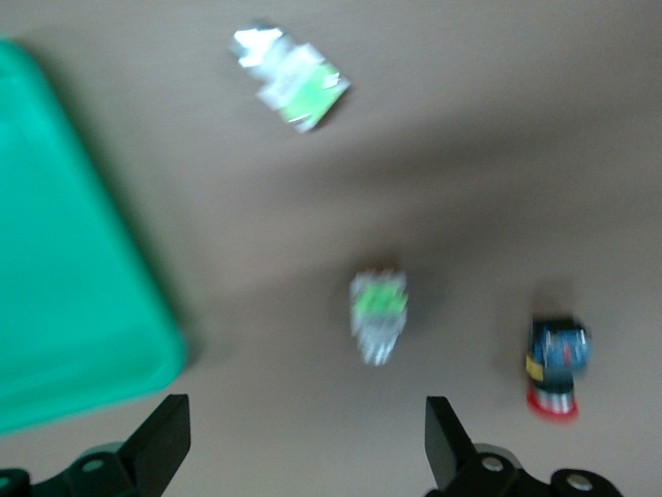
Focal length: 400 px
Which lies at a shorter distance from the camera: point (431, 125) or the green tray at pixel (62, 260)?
Point (431, 125) is nearer.
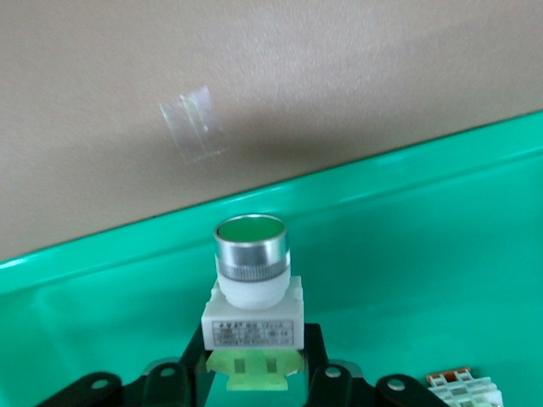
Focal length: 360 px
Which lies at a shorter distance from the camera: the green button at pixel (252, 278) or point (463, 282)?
The green button at pixel (252, 278) is nearer.
